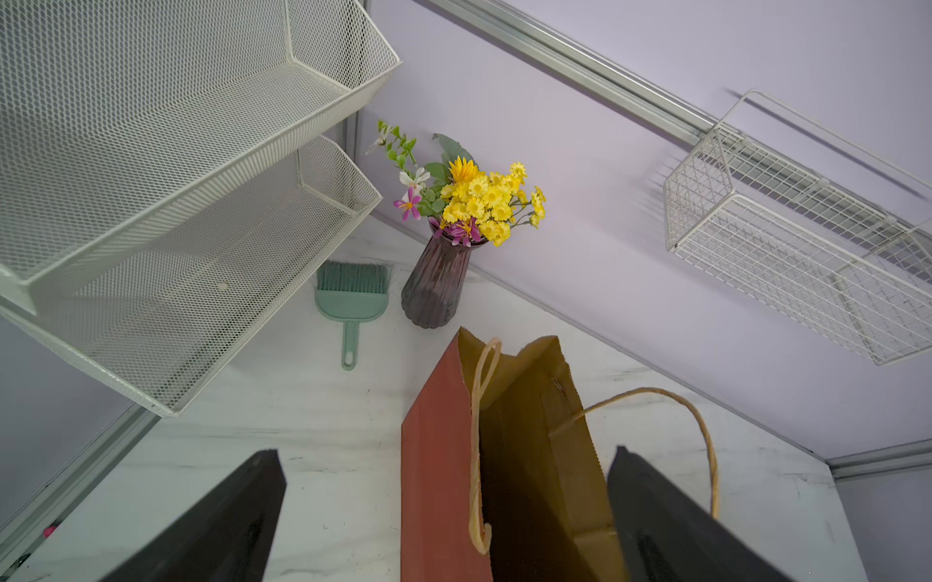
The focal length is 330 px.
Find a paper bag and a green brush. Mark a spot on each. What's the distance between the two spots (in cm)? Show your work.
Paper bag: pixel (541, 500), depth ≈ 29.6 cm
Green brush: pixel (351, 294), depth ≈ 57.2 cm
Gap across the image ≈ 31.3 cm
Depth gap = 57.2 - 29.6 = 27.6 cm
Total distance = sqrt(gap across the image^2 + depth gap^2) = sqrt(31.3^2 + 27.6^2) = 41.7 cm
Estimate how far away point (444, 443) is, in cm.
27.6
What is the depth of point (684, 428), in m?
0.63
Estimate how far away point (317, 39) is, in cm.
35.4
